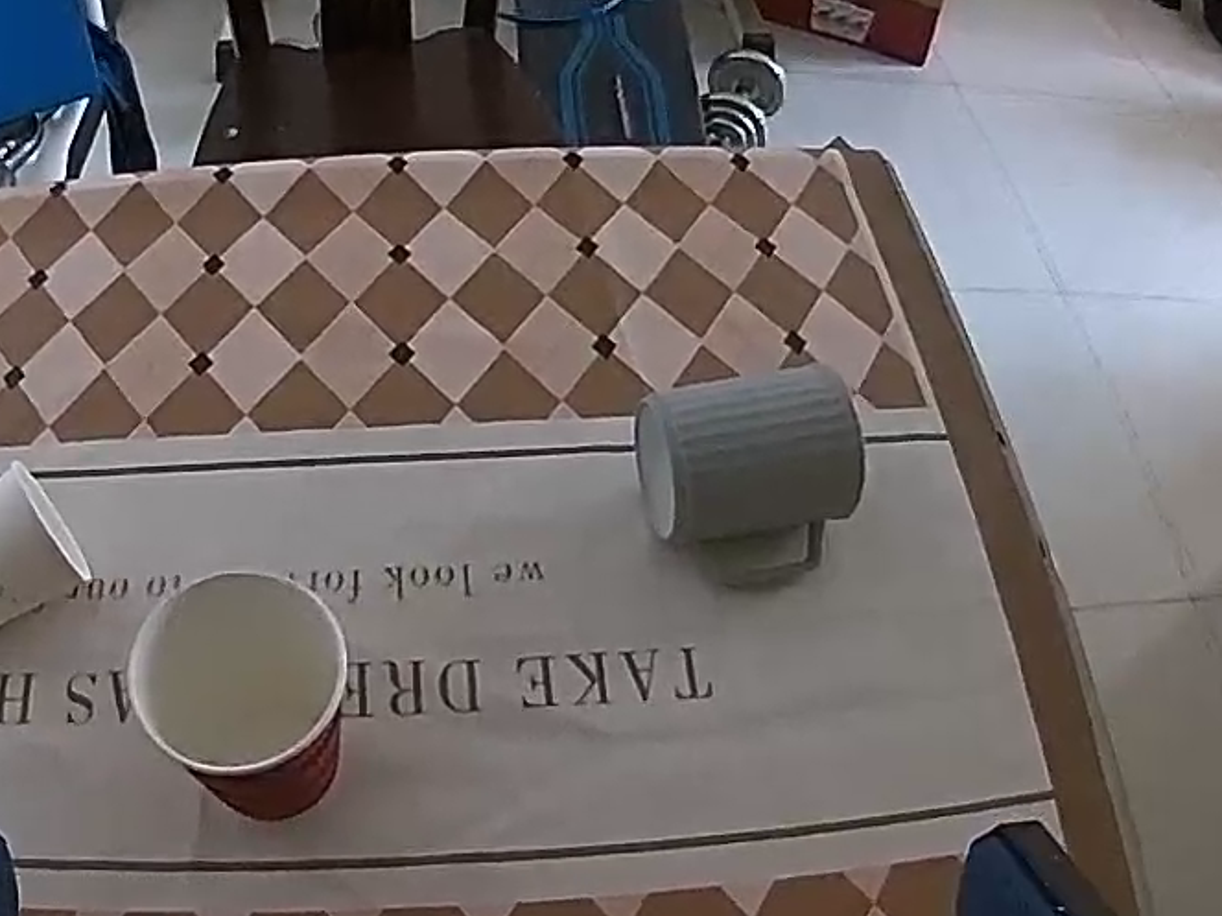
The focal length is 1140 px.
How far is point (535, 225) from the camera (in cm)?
75.0
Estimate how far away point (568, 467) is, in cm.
64.2
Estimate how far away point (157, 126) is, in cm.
197.8
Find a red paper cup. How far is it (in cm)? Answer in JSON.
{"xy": [249, 692], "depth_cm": 47.2}
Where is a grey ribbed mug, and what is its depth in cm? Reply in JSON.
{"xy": [752, 461], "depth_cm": 55.8}
